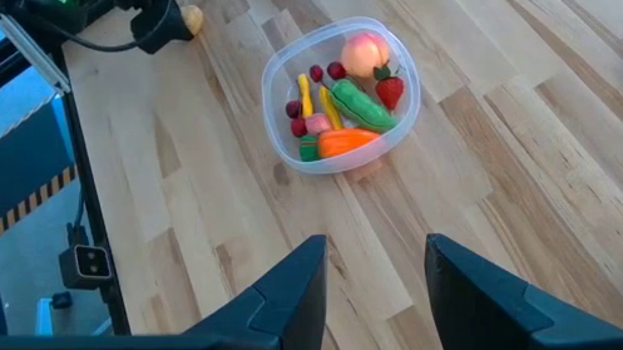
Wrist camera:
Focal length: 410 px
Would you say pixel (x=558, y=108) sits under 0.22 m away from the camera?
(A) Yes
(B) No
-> B
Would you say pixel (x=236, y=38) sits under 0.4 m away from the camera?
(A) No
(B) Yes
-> A
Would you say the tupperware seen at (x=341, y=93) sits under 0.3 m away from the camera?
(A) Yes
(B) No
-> B
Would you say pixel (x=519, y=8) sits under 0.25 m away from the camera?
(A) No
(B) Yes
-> A
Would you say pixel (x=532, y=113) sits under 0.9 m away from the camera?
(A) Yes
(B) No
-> A
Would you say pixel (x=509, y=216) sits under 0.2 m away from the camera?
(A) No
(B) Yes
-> A
